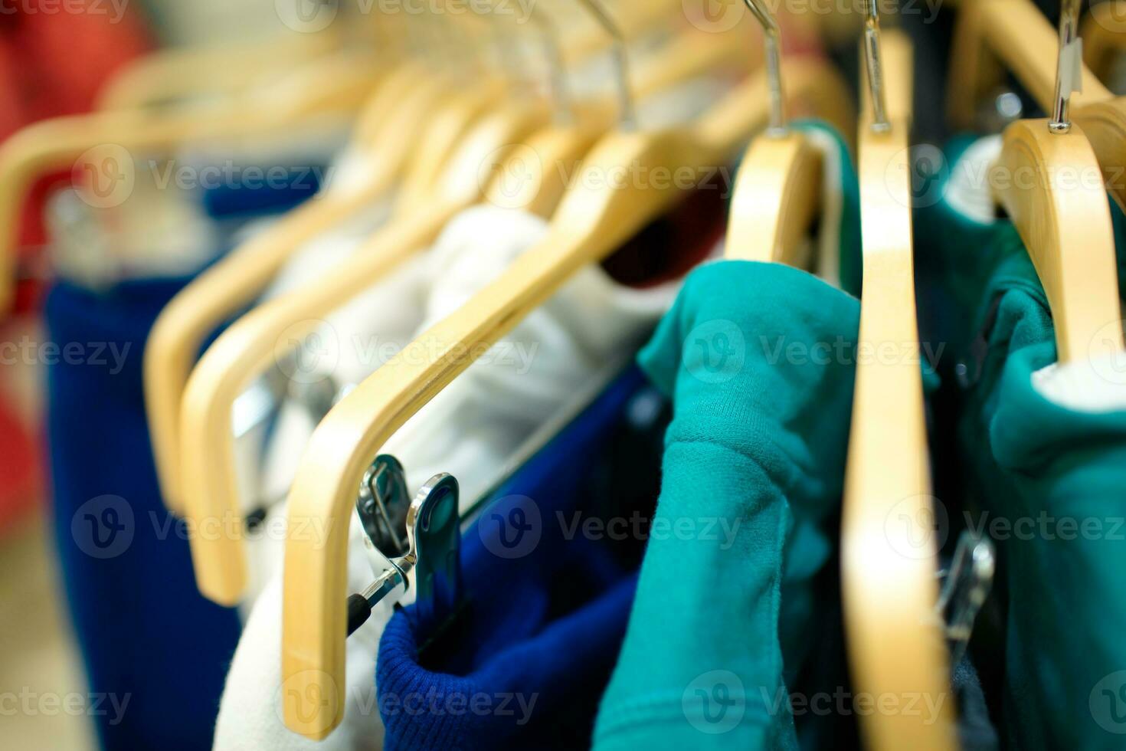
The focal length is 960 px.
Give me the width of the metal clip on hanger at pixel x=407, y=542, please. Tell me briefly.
Best guess: 0.034 meters.
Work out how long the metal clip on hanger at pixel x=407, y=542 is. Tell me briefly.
Roughly 0.058 meters.
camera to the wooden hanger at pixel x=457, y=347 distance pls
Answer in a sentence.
I'd estimate 0.346 meters.
